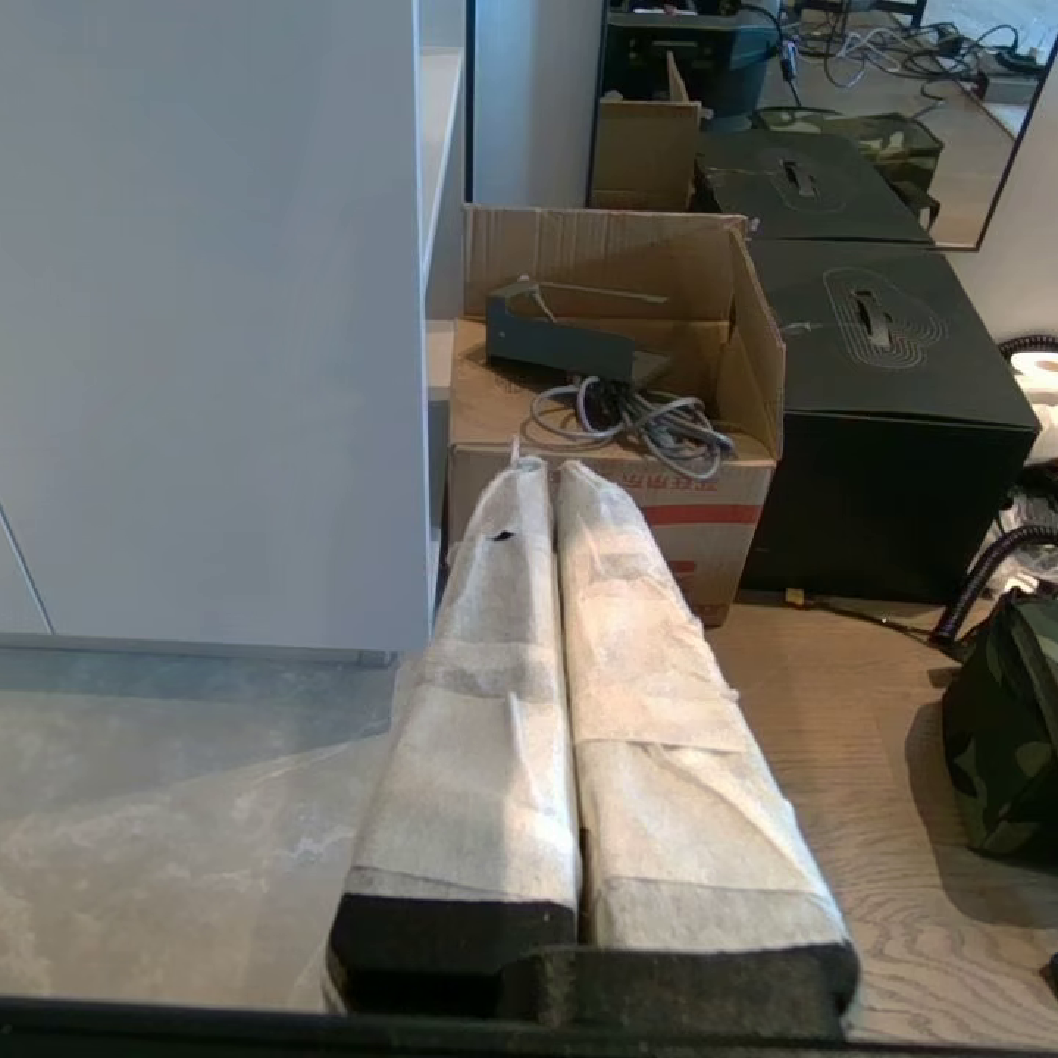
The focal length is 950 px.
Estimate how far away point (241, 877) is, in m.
0.811
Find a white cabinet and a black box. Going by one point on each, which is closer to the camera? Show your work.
White cabinet: pixel (105, 294), depth ≈ 61.5 cm
Black box: pixel (876, 413), depth ≈ 90.2 cm
Depths: 61.5 < 90.2
Closer: white cabinet
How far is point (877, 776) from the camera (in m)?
0.903
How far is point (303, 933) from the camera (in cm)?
77.7
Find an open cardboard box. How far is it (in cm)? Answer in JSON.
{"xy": [720, 498], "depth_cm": 90.5}
